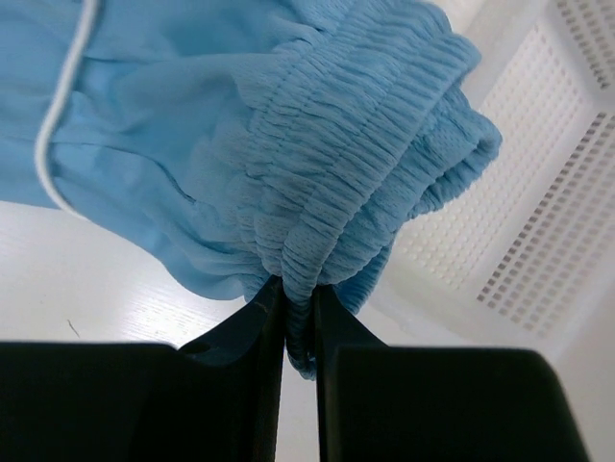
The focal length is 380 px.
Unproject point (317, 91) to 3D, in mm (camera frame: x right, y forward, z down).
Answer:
(0, 118, -43)

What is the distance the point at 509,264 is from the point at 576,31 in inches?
9.65

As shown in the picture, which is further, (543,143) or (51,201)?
(543,143)

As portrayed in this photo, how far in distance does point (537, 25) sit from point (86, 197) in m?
0.420

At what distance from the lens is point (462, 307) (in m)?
0.426

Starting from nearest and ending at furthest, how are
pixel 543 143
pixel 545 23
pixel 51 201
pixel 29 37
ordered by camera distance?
pixel 29 37 → pixel 51 201 → pixel 545 23 → pixel 543 143

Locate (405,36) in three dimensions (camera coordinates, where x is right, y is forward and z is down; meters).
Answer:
(0.028, 0.117, -0.060)

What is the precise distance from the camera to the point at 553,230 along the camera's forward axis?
411mm

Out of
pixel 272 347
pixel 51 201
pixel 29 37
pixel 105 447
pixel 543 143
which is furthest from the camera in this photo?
pixel 543 143

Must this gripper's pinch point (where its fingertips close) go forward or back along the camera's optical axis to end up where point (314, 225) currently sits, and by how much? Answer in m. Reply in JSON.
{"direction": "back", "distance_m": 0.034}

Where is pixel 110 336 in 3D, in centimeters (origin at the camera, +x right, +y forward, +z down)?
(-15.8, 28.8, 8.3)

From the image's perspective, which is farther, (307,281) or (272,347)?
(307,281)

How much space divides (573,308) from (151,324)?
38.8 cm

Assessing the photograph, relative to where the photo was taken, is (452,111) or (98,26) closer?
(452,111)

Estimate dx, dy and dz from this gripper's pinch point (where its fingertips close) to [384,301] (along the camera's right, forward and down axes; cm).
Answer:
(7.6, 23.4, 5.5)

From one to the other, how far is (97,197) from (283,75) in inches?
6.81

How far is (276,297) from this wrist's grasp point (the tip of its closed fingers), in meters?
0.039

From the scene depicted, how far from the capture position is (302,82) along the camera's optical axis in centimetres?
12.3

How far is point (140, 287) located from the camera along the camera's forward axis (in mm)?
286

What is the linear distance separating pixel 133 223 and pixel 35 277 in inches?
3.32

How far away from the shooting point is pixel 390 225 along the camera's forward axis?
0.122 meters

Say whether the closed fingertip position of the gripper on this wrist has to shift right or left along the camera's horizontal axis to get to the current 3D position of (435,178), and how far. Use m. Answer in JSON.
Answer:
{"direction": "right", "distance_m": 0.044}

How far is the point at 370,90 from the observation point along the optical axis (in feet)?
0.371

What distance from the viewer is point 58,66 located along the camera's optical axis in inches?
8.64

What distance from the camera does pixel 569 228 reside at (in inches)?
15.74

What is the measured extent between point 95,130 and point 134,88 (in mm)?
40

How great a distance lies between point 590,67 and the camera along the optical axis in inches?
15.51
